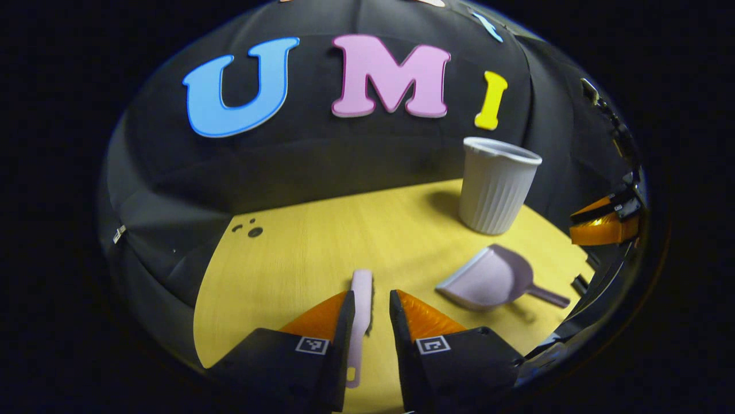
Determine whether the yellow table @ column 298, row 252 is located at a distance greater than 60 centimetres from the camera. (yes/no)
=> No
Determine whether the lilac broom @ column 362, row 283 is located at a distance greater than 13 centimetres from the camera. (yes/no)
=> Yes
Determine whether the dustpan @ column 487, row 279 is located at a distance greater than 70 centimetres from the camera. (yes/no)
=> No
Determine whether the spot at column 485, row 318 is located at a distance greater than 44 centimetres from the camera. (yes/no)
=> No
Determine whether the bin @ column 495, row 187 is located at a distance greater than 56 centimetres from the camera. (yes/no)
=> No
